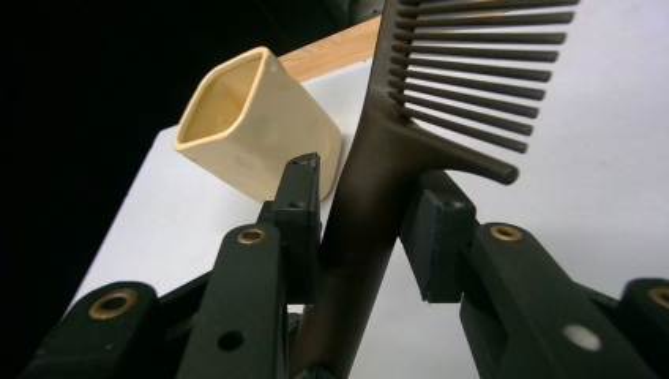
The distance between the lens and pixel (450, 146) is 8.7 cm.
Measured from the camera, the closer of pixel (120, 168) and pixel (223, 21) is pixel (120, 168).
A string stretched from pixel (120, 168) to pixel (450, 146) would measure 117.0 cm.
The camera is separated from pixel (556, 206) by 19.7 cm.
